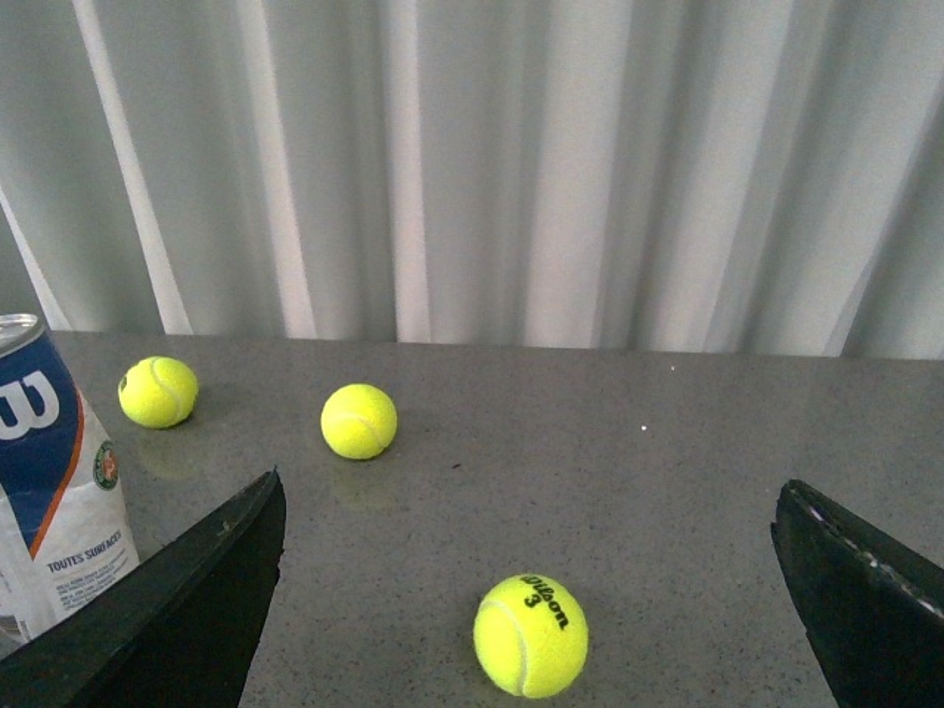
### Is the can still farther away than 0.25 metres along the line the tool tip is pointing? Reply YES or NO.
NO

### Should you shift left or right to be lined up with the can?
Left, that's it.

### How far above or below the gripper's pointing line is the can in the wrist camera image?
About 0.151 metres down.

